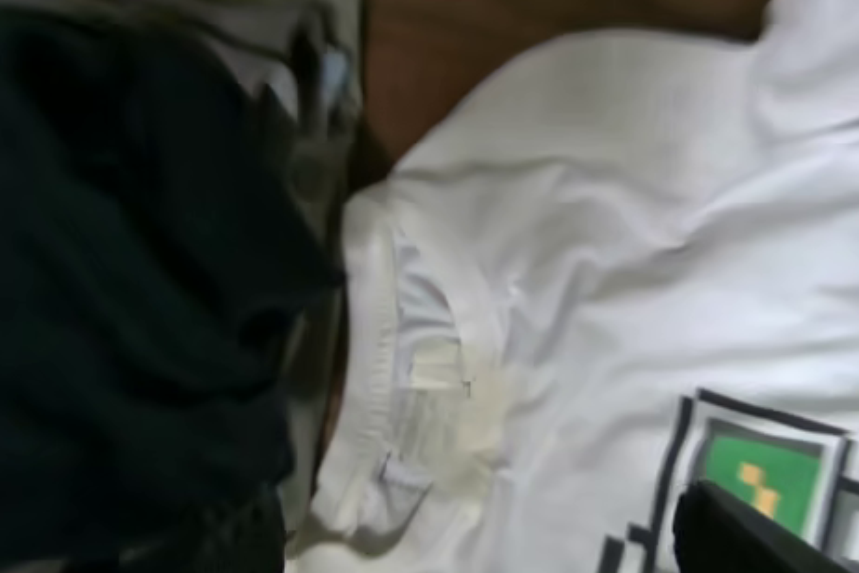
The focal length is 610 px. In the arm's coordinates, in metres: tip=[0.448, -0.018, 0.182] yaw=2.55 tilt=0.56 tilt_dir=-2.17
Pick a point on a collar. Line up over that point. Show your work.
Collar: pixel (411, 365)
Spot straight below the gripper: (475, 413)
Gap right in the picture ≈ -0.030 m
Gap up in the picture ≈ 0.022 m
Picture right, in the arm's axes = (cos(yaw), sin(yaw)) = (cos(2.55), sin(2.55)) = (-0.830, 0.558)
Picture up, in the arm's axes = (-sin(yaw), cos(yaw)) = (-0.558, -0.830)
Move = gap right × picture right + gap up × picture up = -0.030 × (-0.830, 0.558) + 0.022 × (-0.558, -0.830) = (0.013, -0.035) m
Target = tip + move = (0.448, -0.018) + (0.013, -0.035) = (0.461, -0.053) m
Distance to move = √(0.013² + (-0.035)²) = 0.037 m
Lined up already (within 0.02 m)? 0.037 ≥ 0.02, so no
